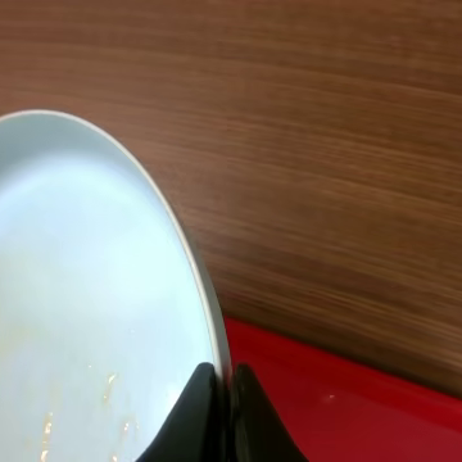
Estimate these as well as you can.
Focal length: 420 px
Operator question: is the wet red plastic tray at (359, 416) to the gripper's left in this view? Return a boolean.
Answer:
false
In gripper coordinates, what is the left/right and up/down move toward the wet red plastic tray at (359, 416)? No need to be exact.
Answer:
0.07 m to the right / 0.11 m down
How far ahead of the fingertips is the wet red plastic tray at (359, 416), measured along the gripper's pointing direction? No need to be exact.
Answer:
about 0.08 m
